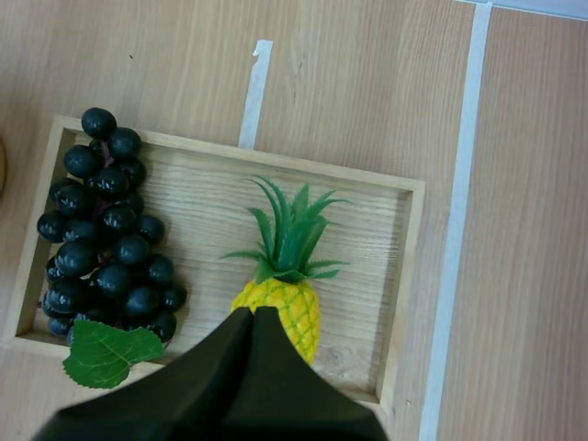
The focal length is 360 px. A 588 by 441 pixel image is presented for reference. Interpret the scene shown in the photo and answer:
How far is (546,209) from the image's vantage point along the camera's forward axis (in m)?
0.268

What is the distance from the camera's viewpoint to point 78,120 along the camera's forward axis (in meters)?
0.247

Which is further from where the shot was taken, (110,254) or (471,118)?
(471,118)

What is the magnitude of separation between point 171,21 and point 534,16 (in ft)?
0.936

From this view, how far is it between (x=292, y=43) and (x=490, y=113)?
162mm

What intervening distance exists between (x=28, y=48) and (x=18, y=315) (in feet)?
0.665

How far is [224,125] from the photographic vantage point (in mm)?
271

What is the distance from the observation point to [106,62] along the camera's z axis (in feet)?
0.899

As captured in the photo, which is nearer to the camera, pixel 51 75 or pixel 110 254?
pixel 110 254

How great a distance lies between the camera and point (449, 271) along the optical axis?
0.870 feet

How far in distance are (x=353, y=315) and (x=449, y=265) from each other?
82 millimetres

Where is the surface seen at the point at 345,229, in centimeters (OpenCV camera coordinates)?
(3.6, 0.4, 25.8)

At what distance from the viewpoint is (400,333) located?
0.238m

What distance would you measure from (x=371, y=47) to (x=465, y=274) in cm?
18.8

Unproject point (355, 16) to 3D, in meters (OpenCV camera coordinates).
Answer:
(0.046, -0.163, 0.277)

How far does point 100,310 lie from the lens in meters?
0.209

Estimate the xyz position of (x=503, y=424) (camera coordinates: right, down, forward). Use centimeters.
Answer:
(15.2, 14.7, 25.9)

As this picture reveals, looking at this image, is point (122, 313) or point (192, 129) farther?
point (192, 129)

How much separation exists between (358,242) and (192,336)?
13.7 cm

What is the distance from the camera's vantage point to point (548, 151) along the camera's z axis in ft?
0.890

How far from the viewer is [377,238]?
25.7cm
